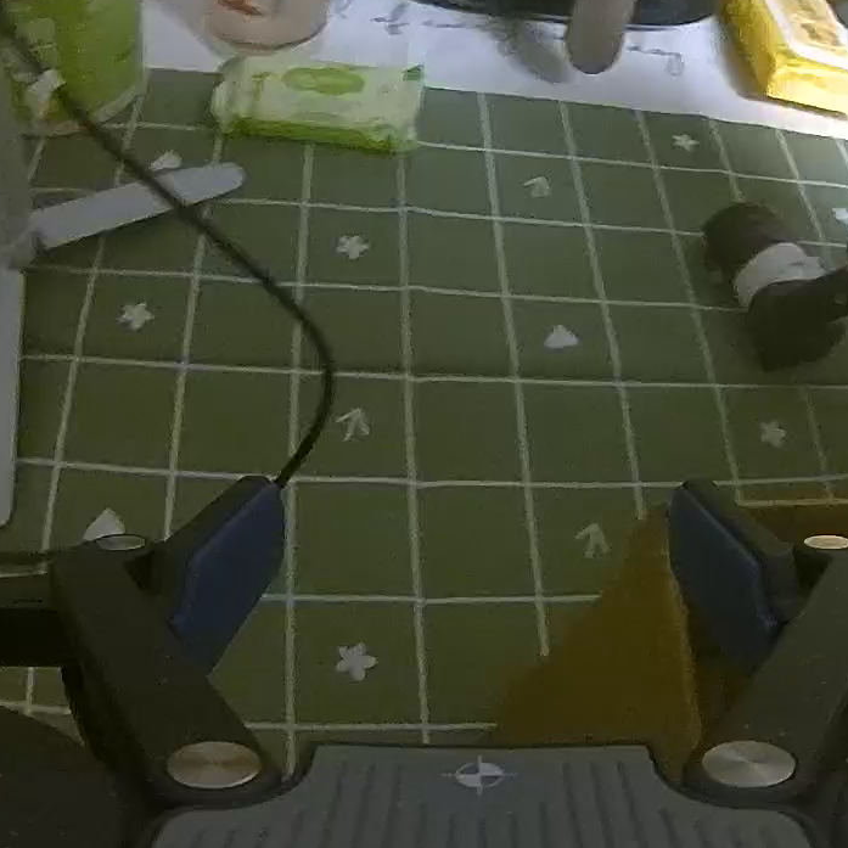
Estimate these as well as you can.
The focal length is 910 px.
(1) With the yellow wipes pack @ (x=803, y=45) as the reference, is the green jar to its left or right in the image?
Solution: left
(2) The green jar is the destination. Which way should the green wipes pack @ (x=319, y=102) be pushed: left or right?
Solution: left
